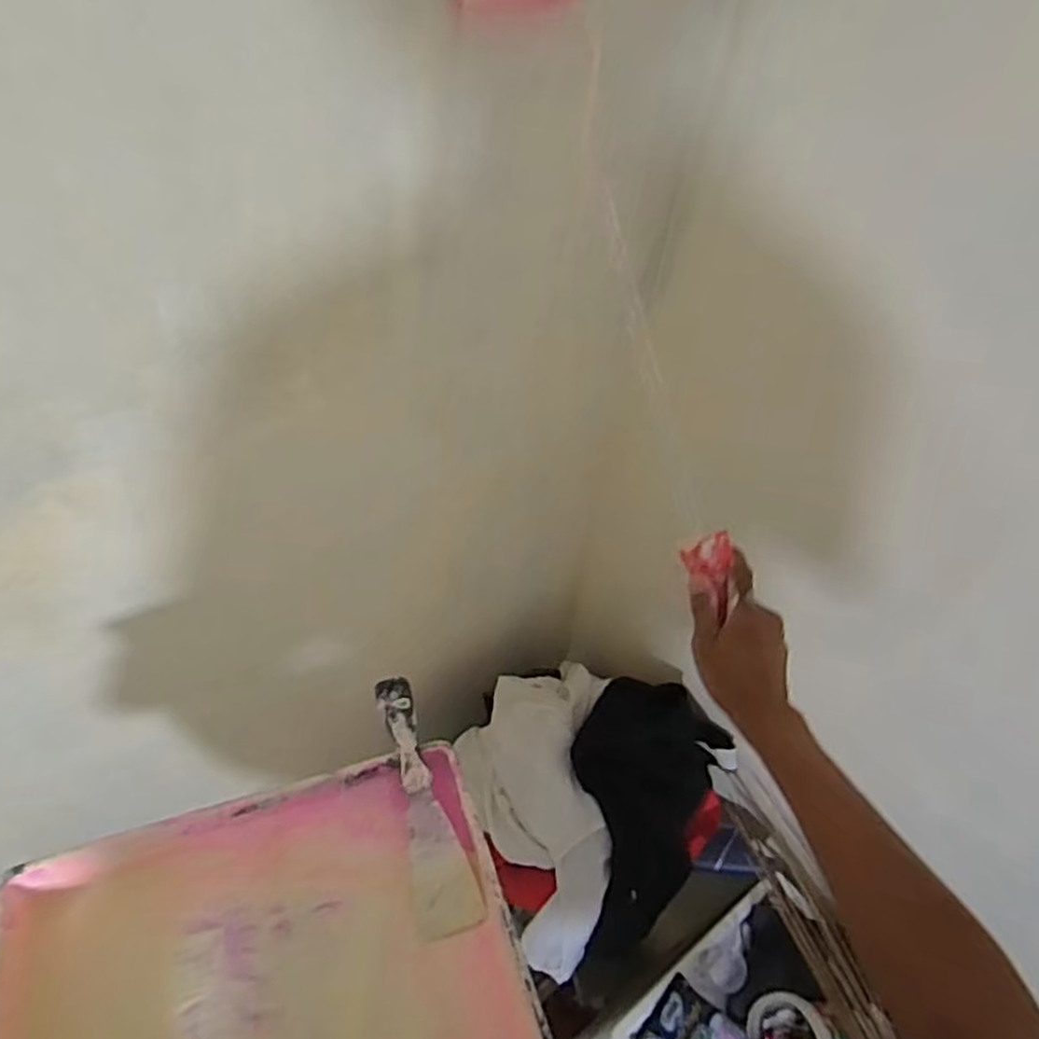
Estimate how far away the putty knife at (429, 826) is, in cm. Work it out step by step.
Opposite edges: (384, 680), (457, 934)
Actual size across the line of sight: about 21.7 cm
Apparent size = sqrt((457 - 384)^2 + (934 - 680)^2) = 264 px
Focal length: about 730 px
Depth = focal length * actual size / apparent size = 730 * 21.7 / 264 = 60.0 cm
